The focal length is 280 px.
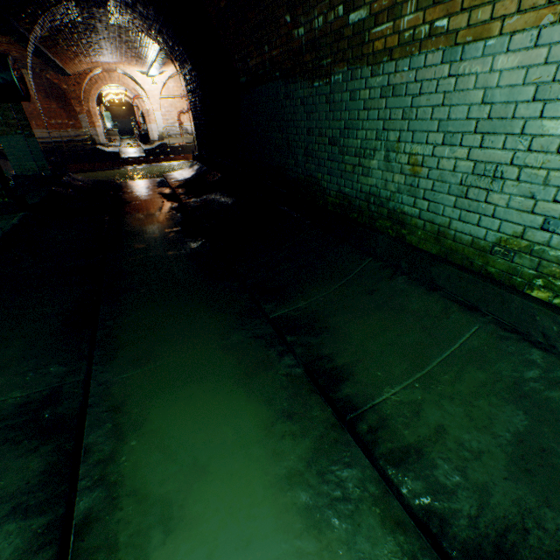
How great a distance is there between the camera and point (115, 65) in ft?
57.1

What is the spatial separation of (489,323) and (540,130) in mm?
1315

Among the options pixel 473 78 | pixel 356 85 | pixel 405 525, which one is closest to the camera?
pixel 405 525

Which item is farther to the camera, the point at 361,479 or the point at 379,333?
the point at 379,333

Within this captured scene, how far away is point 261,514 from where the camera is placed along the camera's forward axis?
5.06 ft

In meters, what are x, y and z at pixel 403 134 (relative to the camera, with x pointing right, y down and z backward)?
(1.15, -1.36, -2.61)

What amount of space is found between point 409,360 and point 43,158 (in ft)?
37.8

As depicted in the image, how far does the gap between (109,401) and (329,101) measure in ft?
12.7

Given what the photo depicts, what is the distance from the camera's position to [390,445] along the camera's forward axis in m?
1.71

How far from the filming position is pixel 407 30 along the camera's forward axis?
2.31m

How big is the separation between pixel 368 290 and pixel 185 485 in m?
2.21

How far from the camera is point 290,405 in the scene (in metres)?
2.12

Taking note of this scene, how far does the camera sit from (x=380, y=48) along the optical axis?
8.47 feet

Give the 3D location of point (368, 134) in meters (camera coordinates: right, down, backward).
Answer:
(0.95, -1.55, -2.98)

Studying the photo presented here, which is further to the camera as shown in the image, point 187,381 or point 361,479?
point 187,381

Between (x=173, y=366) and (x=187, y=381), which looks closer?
(x=187, y=381)

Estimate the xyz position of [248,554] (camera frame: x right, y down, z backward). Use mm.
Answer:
(-156, 1378, -1406)

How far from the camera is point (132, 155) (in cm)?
2058

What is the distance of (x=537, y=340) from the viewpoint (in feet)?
6.39

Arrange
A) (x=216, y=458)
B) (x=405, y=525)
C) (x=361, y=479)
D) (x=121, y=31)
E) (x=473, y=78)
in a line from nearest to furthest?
(x=405, y=525) → (x=361, y=479) → (x=216, y=458) → (x=473, y=78) → (x=121, y=31)

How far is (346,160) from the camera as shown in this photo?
341 cm

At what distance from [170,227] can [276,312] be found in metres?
3.88

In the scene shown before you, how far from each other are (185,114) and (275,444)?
1031 inches
